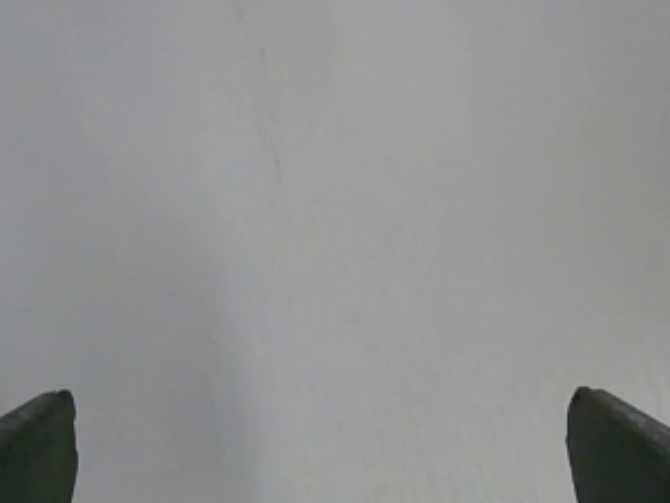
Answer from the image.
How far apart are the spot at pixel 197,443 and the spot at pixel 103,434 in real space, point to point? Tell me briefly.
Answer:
Estimated: 0.030 meters.
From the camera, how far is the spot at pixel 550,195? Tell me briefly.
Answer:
Depth: 0.293 meters.
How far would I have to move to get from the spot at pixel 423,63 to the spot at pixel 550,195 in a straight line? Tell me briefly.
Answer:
Estimated: 0.062 meters.
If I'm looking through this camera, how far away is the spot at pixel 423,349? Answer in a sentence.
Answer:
The camera is 0.281 meters from the spot at pixel 423,349.
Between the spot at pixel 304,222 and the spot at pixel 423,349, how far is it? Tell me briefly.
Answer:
About 0.057 meters.
